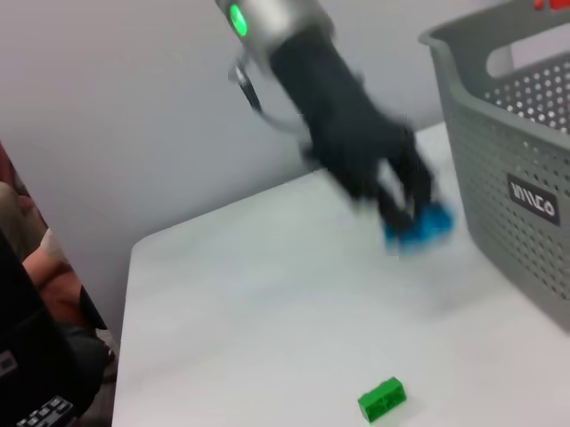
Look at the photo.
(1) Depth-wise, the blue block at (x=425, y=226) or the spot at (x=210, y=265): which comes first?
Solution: the blue block at (x=425, y=226)
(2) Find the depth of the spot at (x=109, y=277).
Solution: about 0.779m
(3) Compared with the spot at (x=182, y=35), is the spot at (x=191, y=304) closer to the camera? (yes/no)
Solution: yes
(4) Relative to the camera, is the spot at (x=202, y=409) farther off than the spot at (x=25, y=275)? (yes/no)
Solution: no
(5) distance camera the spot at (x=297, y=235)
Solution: about 0.627m
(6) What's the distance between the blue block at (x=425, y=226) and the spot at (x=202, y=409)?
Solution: about 0.226m
